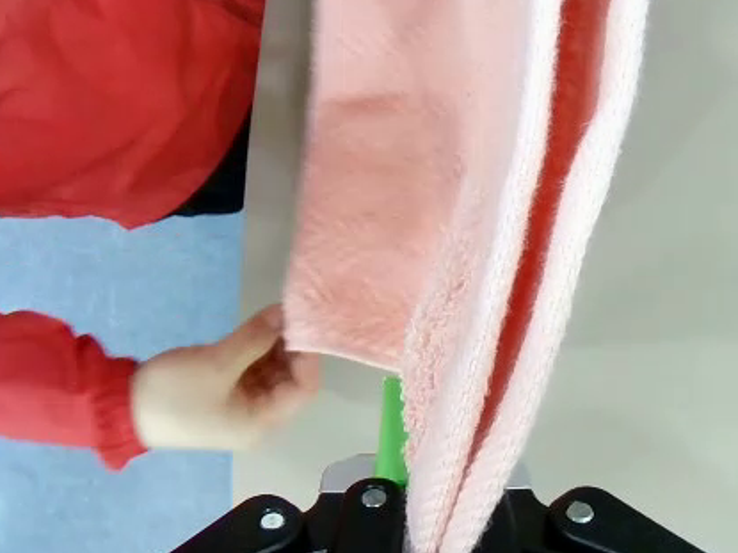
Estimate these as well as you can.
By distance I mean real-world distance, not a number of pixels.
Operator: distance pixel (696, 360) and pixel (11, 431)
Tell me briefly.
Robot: The Euclidean distance from pixel (696, 360) to pixel (11, 431) measures 20.2 inches.
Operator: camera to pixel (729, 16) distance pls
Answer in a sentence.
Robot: The estimated depth of pixel (729, 16) from the camera is 16.9 inches.
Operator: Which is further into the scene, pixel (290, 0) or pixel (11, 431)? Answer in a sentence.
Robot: Between pixel (11, 431) and pixel (290, 0), the one that lies farther from the camera is pixel (290, 0).
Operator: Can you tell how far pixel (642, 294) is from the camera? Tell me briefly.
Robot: In camera coordinates, pixel (642, 294) has a depth of 19.1 inches.
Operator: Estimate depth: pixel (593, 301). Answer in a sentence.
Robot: Seen from the camera, pixel (593, 301) lies at a depth of 19.5 inches.
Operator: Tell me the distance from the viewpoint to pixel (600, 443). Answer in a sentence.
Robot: The distance from the camera to pixel (600, 443) comes out to 20.1 inches.
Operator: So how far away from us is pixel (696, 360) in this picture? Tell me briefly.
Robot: The distance between the lens and pixel (696, 360) is 18.8 inches.
